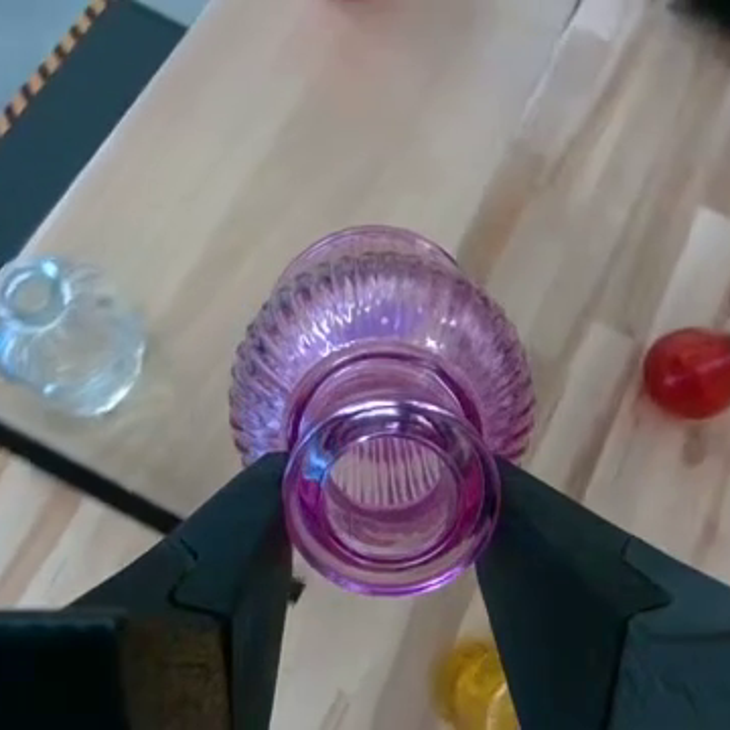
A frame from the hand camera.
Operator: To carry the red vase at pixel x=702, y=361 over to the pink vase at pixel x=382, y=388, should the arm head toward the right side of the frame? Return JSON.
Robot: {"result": "no"}
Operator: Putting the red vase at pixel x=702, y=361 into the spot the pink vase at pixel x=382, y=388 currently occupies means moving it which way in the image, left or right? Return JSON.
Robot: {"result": "left"}
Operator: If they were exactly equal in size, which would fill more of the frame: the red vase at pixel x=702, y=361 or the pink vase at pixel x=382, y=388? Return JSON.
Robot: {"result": "the pink vase"}
